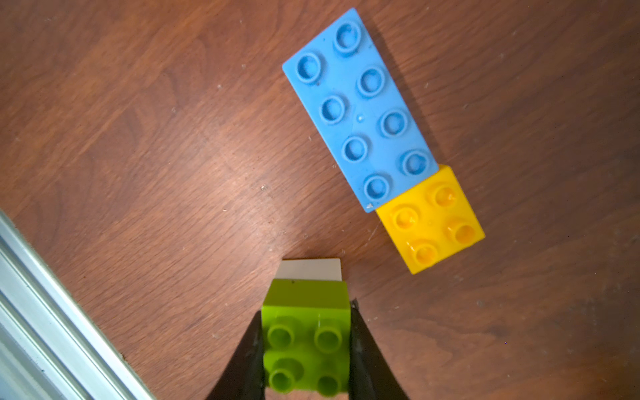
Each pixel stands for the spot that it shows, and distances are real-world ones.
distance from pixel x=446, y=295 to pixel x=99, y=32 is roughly 20.2 cm
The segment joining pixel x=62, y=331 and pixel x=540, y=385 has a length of 28.1 cm.
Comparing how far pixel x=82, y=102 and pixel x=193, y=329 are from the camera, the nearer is pixel x=82, y=102.
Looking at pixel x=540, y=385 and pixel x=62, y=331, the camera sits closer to pixel x=540, y=385.
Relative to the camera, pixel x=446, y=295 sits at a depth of 11.3 cm.
